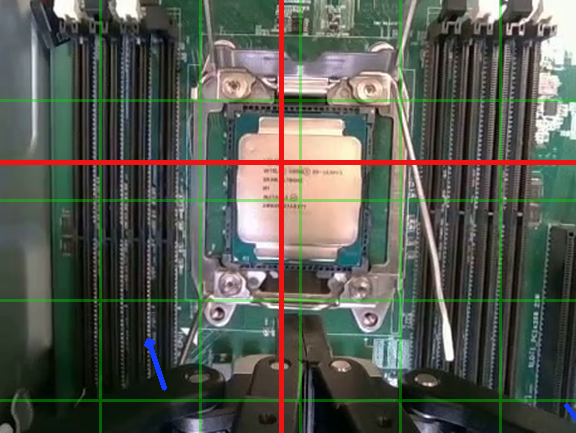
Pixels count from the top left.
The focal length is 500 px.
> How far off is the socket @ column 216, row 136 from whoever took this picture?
About 0.177 meters.
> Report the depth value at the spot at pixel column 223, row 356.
About 0.189 meters.
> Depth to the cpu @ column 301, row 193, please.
About 0.173 meters.
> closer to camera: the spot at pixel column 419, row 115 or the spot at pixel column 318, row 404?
The spot at pixel column 318, row 404.
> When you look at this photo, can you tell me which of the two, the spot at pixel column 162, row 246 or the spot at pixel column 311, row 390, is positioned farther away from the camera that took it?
The spot at pixel column 162, row 246.
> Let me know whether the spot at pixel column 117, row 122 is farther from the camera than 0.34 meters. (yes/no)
No.
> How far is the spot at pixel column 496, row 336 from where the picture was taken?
About 0.188 meters.
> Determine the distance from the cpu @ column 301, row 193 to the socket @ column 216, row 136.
About 0.037 meters.
